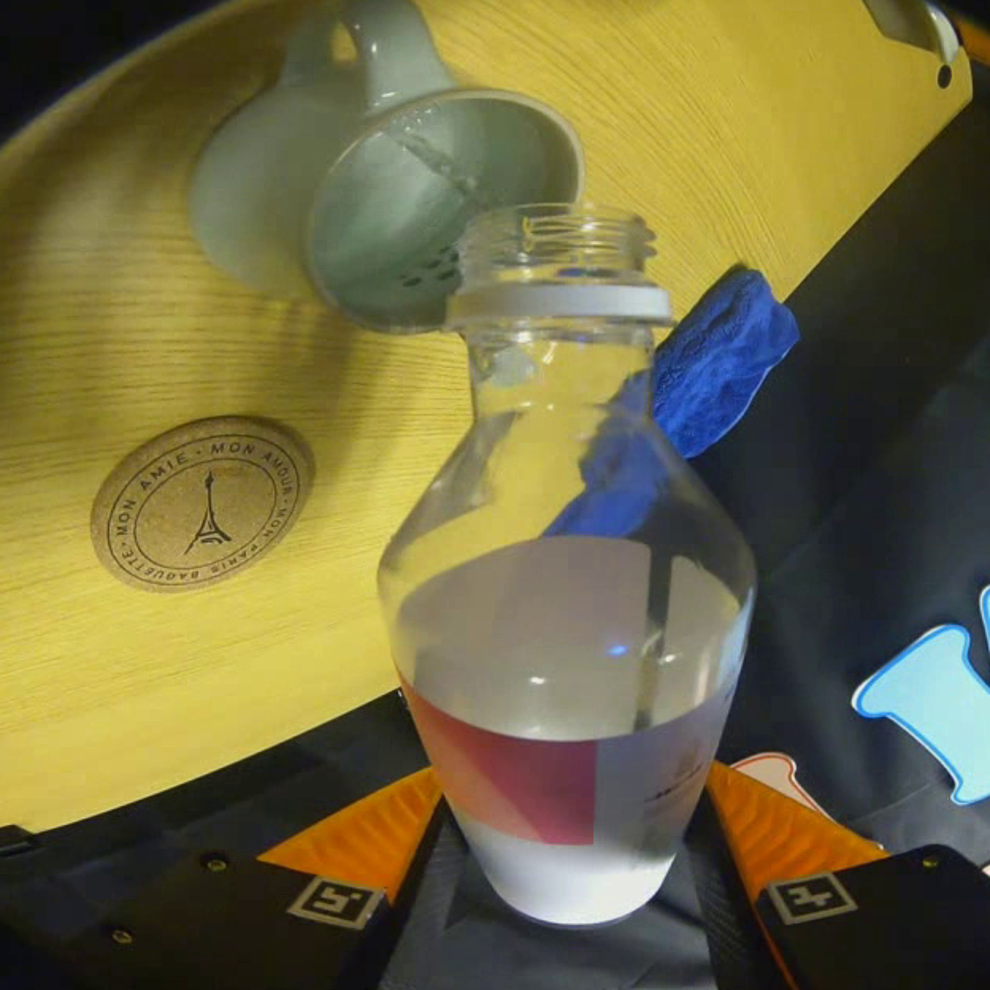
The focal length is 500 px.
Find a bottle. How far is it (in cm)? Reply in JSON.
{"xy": [564, 568], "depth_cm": 6.7}
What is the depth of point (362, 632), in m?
0.423
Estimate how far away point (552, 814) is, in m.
0.081
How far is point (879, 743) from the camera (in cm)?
45.8
